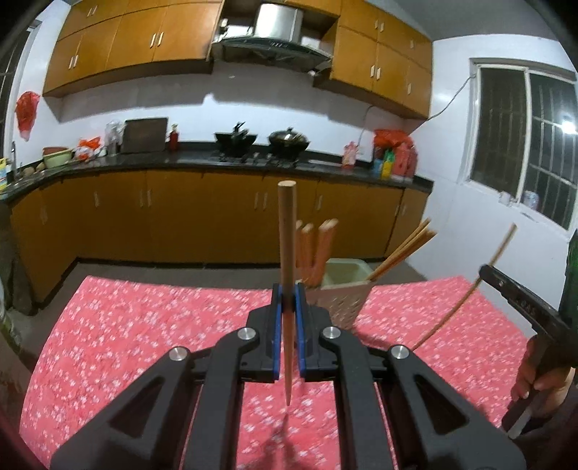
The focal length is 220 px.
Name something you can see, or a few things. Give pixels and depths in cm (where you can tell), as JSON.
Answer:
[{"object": "red floral tablecloth", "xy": [145, 325], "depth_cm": 32.2}, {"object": "barred window", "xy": [524, 145]}, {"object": "dark counter", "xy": [181, 163], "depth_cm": 118.0}, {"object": "pale perforated utensil holder", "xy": [341, 293], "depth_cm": 31.4}, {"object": "grey floor", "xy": [145, 272], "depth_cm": 135.3}, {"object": "wooden chopstick", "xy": [287, 235], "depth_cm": 9.1}]

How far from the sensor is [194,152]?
5.085ft

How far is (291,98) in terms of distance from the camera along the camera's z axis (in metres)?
1.674

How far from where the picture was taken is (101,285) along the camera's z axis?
36.5 centimetres

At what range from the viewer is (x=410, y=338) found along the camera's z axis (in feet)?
1.280

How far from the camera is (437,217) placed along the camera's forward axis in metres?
1.715

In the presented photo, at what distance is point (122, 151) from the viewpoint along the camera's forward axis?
4.537ft

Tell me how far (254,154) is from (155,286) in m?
1.276

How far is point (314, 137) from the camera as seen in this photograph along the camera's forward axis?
1879 millimetres

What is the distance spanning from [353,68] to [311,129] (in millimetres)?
698

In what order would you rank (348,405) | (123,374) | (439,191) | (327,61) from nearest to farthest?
(348,405) < (123,374) < (327,61) < (439,191)

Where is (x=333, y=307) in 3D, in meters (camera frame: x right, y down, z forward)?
(0.070, 0.111, 0.328)

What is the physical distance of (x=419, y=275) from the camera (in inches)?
73.62

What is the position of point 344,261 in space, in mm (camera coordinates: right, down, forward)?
(94, 44, 364)

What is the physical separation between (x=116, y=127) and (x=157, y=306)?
5.896 ft

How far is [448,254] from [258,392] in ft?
6.447

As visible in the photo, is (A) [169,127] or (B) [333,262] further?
(A) [169,127]

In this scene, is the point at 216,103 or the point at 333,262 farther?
the point at 216,103
